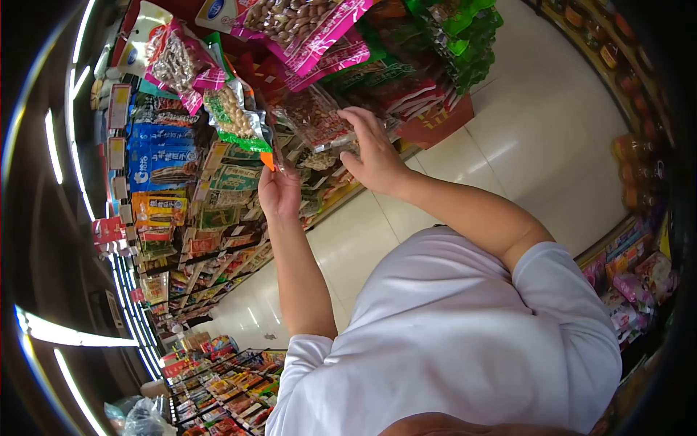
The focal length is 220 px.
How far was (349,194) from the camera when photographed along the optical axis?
1.663 meters

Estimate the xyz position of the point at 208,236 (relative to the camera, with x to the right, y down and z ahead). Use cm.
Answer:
(-69.7, 8.7, 96.8)

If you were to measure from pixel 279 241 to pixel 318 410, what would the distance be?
0.973 ft

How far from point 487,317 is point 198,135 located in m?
0.709

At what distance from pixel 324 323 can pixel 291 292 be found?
8.5 centimetres

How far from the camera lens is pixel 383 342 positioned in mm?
237

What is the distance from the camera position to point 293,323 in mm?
381

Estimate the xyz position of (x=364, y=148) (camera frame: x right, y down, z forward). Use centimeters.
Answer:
(2.8, -11.1, 33.4)

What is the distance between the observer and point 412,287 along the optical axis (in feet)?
0.997

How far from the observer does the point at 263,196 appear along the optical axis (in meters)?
0.395

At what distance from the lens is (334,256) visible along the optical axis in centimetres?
200.4

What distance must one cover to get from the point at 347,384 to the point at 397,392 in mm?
58

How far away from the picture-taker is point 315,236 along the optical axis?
2054 mm

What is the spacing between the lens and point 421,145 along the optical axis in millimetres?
1268

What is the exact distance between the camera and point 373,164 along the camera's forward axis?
33.3 centimetres

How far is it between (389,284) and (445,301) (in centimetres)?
10.4

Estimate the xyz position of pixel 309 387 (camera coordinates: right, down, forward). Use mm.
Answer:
(-45, 203, 210)

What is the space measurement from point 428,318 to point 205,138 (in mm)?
623
